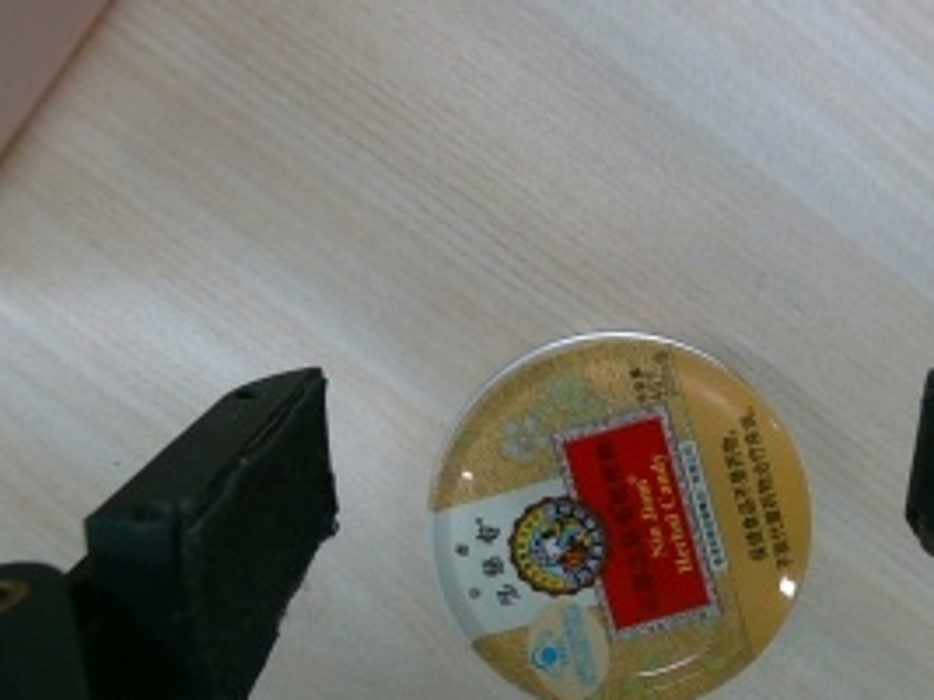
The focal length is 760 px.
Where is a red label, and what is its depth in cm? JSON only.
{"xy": [620, 519], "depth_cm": 13.8}
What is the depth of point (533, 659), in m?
0.139
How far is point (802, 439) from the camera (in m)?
0.163
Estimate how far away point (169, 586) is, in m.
0.061
